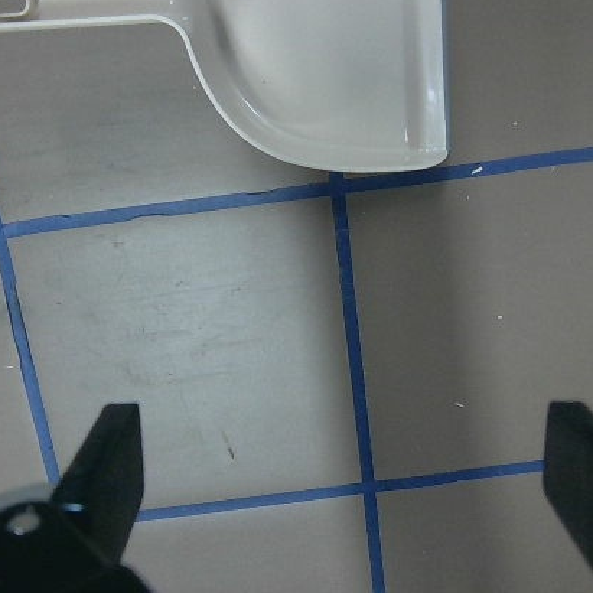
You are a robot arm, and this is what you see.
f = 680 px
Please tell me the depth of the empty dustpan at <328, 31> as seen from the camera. Around 43.9 cm.
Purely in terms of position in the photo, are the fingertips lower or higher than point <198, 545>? The fingertips are higher in the photo.
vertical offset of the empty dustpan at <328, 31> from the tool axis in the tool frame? 11.7 cm up in the tool frame.
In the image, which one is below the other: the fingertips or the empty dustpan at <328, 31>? The fingertips appear below the empty dustpan at <328, 31> in the image.
